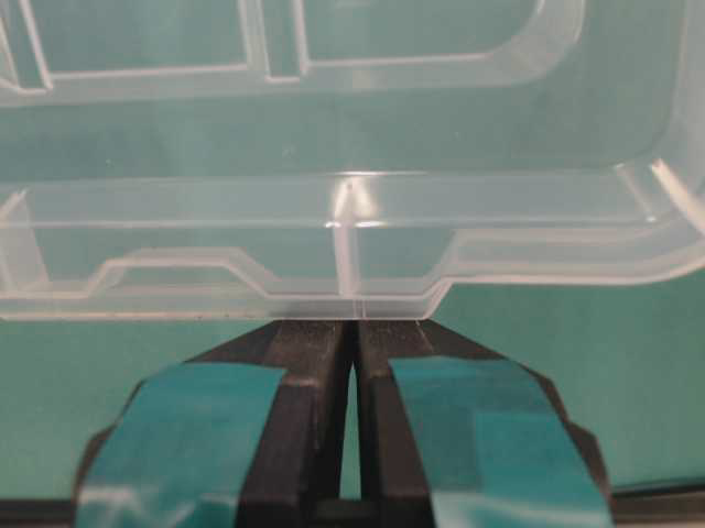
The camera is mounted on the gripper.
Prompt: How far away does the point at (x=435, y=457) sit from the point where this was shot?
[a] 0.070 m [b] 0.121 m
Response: a

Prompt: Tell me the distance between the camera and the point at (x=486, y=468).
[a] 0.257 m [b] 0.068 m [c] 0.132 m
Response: b

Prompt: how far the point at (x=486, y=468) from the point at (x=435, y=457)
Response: 0.005 m

